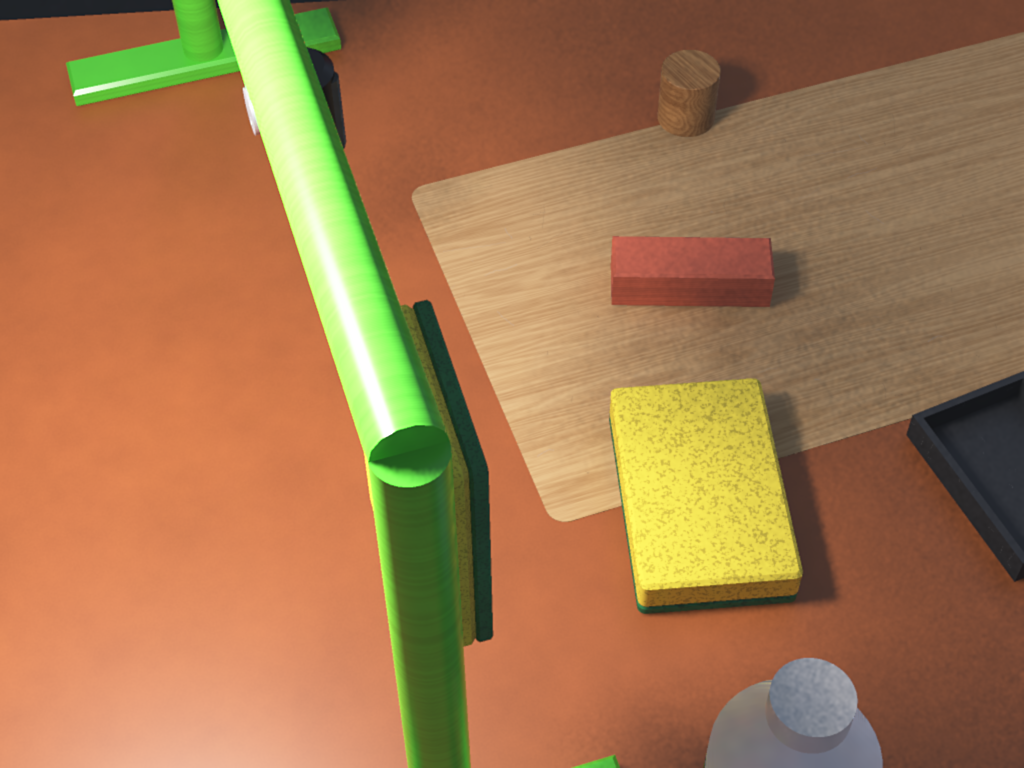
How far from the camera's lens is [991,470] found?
0.811 m

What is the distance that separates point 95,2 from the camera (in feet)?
7.083

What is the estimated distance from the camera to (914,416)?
0.814m

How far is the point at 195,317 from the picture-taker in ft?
2.879

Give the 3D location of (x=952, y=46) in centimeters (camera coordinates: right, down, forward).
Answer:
(26.6, -20.4, 100.3)

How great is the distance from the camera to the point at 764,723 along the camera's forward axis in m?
0.585

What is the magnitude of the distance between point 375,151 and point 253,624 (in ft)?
1.017

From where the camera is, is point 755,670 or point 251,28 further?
point 755,670

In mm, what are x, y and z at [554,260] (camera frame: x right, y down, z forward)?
(23, -67, 900)

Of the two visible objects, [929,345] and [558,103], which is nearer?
[929,345]

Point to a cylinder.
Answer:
(688, 93)

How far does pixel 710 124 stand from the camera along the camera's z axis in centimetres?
95.6

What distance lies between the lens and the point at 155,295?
0.887 m

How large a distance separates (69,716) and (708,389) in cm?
33.6

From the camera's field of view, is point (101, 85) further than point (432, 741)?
Yes

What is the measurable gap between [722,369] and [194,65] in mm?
369

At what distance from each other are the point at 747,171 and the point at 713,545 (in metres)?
0.267

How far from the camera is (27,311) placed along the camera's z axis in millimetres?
881

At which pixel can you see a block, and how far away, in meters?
(691, 271), 0.860 meters
